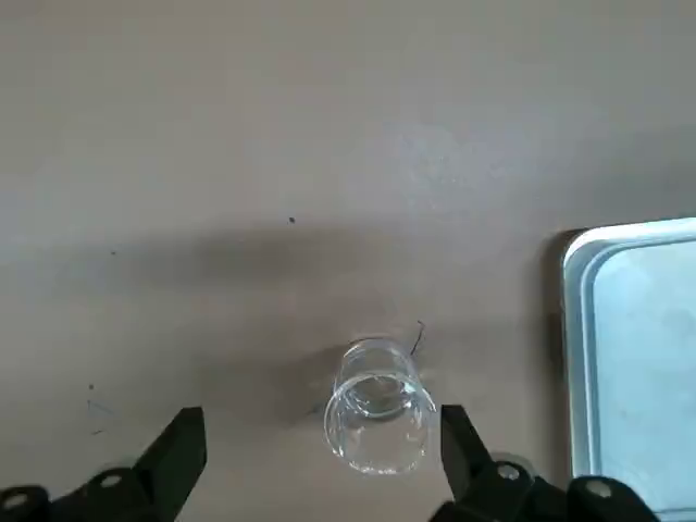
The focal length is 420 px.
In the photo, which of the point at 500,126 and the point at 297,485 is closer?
the point at 500,126

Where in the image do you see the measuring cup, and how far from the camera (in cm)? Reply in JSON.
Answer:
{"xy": [378, 421], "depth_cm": 24.6}

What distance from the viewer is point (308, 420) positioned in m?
0.25

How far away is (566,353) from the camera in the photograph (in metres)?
0.22

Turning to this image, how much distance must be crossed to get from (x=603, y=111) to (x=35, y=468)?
0.39 metres

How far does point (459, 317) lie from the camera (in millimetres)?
238

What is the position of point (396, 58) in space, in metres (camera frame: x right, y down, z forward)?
(0.025, -0.109, 0.222)

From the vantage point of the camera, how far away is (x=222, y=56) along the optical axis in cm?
22.4

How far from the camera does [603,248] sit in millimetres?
202

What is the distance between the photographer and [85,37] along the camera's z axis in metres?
0.22

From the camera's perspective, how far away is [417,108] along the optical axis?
22.5 cm

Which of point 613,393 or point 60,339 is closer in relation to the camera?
point 613,393

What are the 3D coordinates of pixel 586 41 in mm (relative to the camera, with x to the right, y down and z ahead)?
(125, -116, 220)

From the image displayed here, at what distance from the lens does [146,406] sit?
0.25 meters

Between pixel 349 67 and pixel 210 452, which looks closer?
pixel 349 67

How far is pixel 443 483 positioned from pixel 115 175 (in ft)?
0.85

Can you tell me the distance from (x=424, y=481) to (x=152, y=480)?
0.19 meters

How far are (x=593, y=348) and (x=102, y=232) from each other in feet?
0.88
